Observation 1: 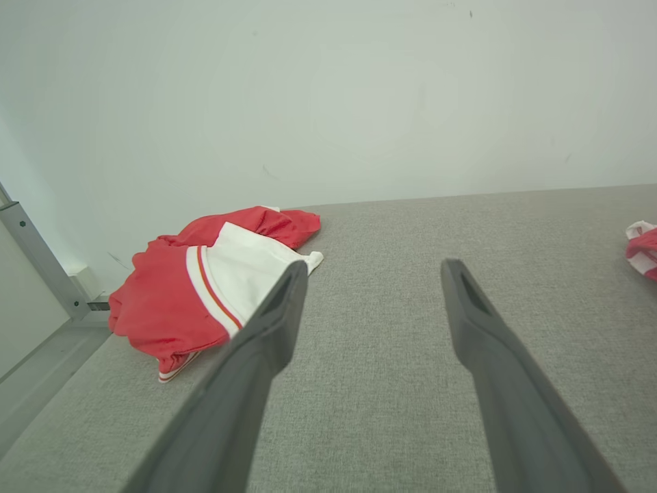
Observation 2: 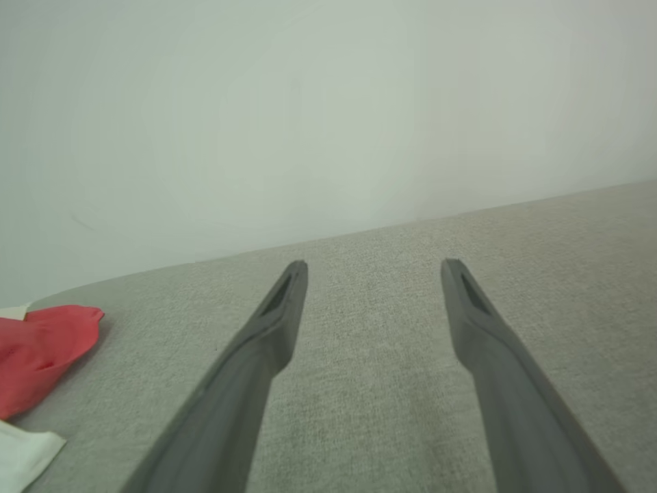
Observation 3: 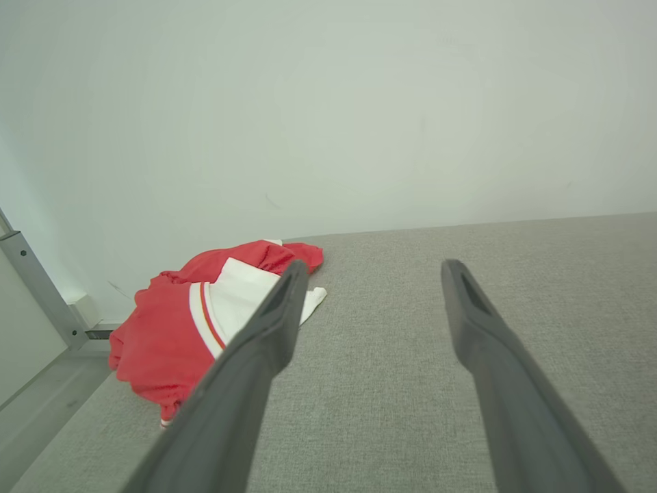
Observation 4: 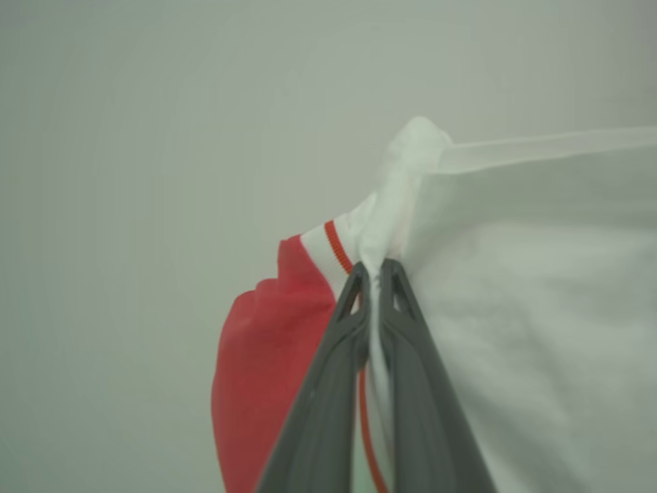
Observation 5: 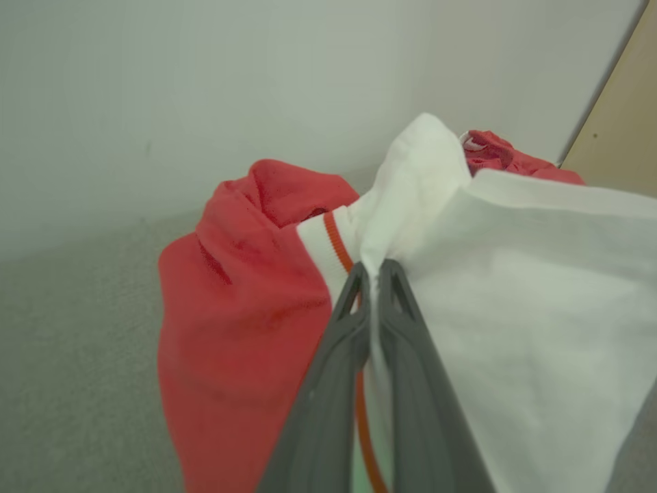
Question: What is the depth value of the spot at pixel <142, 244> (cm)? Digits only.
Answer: 28.8

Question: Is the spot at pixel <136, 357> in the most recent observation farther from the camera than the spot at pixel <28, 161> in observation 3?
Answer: No

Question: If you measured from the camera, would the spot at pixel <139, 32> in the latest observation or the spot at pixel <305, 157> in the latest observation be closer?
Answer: spot at pixel <139, 32> in the latest observation

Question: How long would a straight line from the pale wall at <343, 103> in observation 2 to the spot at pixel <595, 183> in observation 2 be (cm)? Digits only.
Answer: 42.6

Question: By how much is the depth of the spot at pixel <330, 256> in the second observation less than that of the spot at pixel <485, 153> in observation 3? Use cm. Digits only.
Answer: 29.7

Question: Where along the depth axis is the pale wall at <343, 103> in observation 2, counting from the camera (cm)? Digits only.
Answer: 42.6

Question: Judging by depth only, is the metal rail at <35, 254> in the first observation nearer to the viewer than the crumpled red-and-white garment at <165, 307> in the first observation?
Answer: No

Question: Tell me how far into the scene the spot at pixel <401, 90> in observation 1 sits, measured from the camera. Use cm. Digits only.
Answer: 57.9

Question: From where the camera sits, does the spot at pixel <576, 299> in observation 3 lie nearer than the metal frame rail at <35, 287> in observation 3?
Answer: Yes

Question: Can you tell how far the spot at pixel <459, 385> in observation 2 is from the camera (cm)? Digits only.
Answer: 14.1

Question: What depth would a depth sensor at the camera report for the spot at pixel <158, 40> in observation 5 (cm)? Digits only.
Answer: 36.0

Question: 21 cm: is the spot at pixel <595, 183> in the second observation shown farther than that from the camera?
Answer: Yes

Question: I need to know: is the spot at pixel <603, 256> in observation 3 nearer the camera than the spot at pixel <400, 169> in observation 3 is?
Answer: Yes

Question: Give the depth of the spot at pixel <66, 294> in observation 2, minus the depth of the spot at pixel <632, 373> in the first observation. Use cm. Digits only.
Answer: 17.6

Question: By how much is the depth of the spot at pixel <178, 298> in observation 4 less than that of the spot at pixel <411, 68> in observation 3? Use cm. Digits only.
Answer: 24.7

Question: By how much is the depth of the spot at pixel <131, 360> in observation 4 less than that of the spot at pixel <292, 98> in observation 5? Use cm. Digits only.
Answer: 16.7

